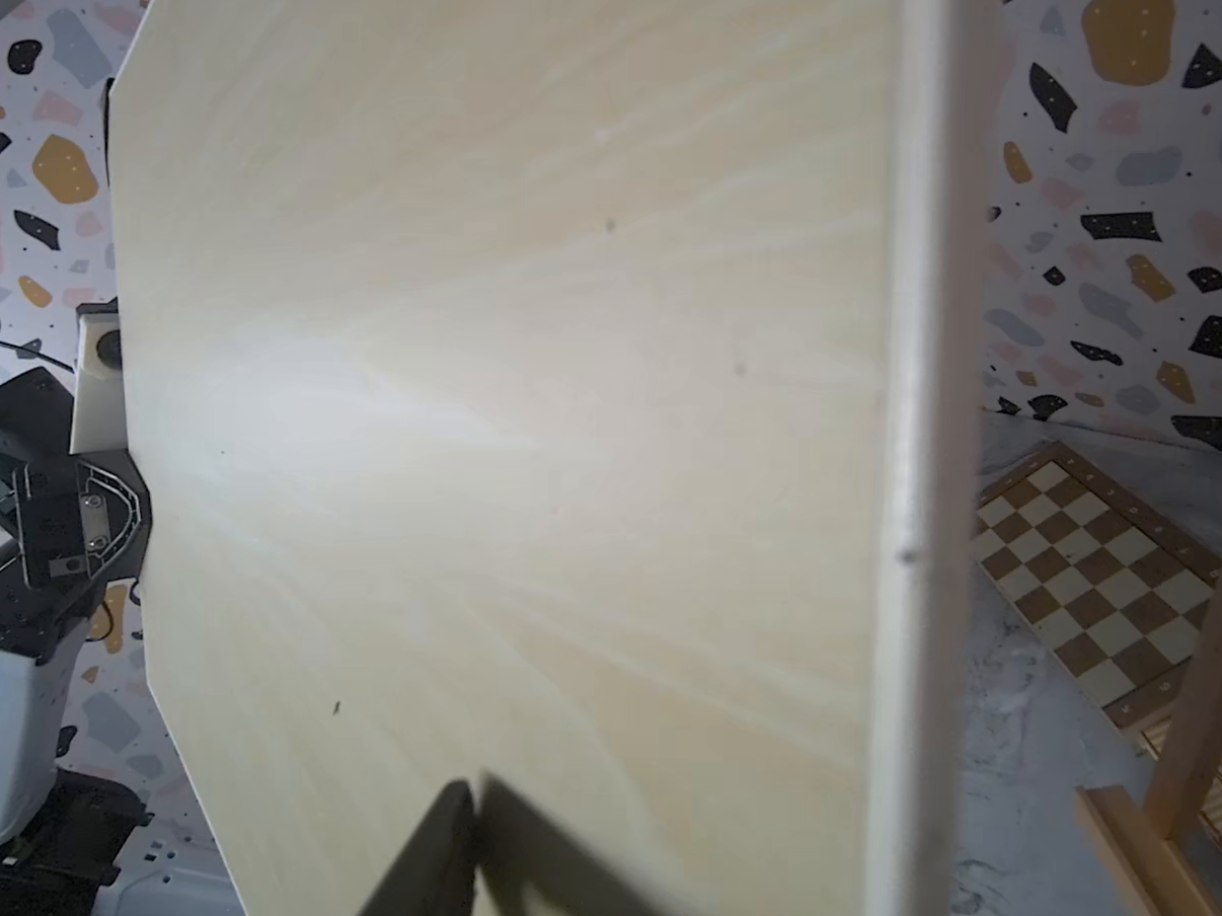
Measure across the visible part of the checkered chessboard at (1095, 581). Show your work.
Physical size ≈ 12.1 cm
Edges: (1034, 632), (1167, 523)
Size in pixels = √((1167 − 1034)² + (632 − 523)²) = 172 px
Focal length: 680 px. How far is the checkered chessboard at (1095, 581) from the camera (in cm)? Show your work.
Depth = focal length × physical size / size in pixels = 680 × 12.1 / 172 = 47.8 cm
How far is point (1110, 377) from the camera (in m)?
0.61
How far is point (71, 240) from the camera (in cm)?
74.0
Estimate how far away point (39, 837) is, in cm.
52.8
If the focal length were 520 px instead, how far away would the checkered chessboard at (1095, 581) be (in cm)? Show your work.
Depth = focal length × physical size / size in pixels = 520 × 12.1 / 172 = 36.6 cm
